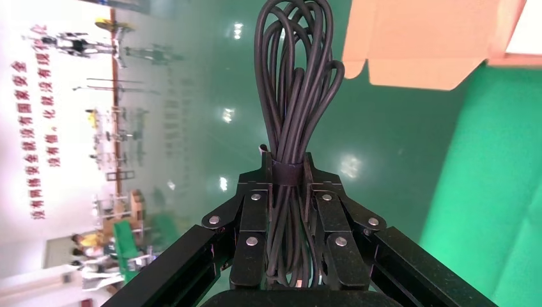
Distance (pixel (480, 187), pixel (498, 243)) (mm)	77
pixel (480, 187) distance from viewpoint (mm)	388
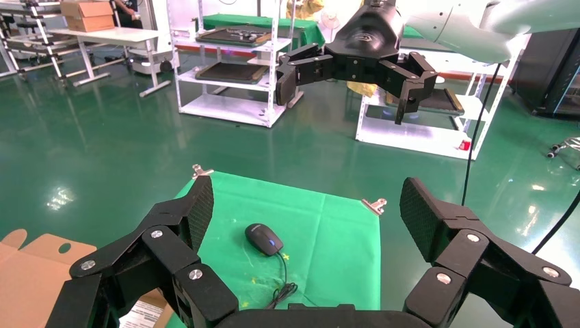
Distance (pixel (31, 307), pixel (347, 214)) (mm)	708
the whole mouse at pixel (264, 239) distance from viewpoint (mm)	690
